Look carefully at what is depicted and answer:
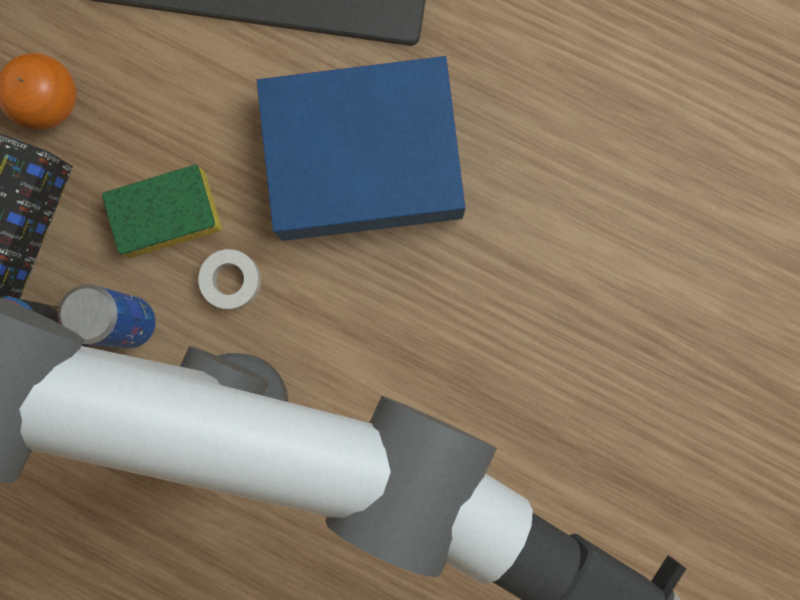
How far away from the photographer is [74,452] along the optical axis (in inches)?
20.58

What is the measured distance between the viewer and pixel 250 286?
97.7 cm

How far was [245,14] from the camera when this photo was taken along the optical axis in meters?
1.007

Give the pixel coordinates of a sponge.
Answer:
(161,211)

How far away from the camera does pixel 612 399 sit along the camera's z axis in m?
0.979

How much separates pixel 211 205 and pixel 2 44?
0.944 ft

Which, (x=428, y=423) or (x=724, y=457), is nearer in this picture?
(x=428, y=423)

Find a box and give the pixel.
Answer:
[361, 148]

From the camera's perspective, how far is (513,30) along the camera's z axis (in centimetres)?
101.2

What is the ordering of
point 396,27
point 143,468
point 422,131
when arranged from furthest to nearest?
point 396,27 → point 422,131 → point 143,468

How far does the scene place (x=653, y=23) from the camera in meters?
1.009

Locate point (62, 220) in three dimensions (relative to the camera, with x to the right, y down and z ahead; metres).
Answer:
(-0.347, -0.082, 1.006)

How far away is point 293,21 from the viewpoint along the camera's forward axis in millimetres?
1005

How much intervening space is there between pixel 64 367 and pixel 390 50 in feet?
1.969

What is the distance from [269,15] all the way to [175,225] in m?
0.239

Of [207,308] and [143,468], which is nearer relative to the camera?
[143,468]

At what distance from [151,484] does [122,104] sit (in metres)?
0.391

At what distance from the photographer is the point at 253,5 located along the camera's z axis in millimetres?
1007

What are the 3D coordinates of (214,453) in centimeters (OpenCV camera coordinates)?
(-10.1, 8.3, 53.1)
